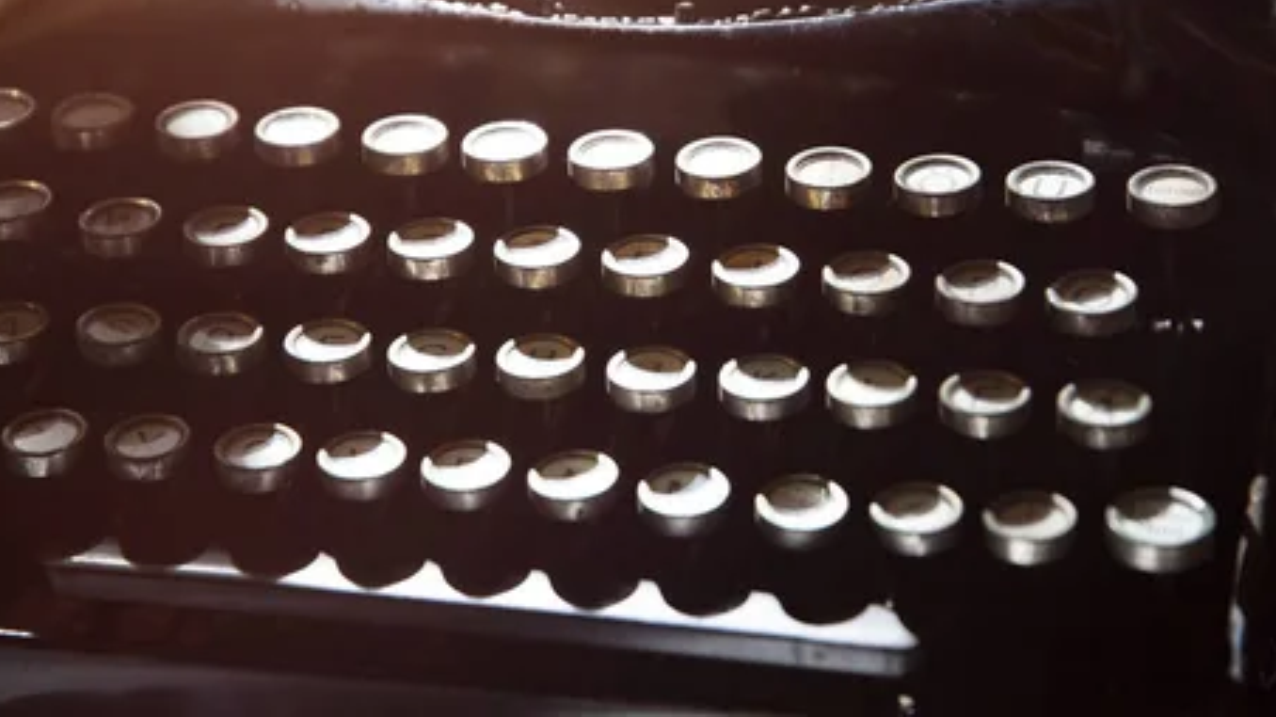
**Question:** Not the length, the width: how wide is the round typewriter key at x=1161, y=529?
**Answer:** 0.018 m

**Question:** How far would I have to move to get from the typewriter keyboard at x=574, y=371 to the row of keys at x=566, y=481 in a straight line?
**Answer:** 0.021 m

